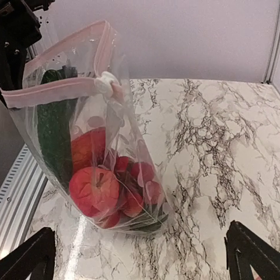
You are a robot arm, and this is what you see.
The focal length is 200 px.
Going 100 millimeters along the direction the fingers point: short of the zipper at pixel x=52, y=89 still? No
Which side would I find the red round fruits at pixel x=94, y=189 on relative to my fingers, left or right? Left
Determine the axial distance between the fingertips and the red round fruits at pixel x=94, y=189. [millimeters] Roughly 98 millimeters
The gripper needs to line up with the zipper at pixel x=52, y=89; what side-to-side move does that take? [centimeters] 6.0 centimeters to the left
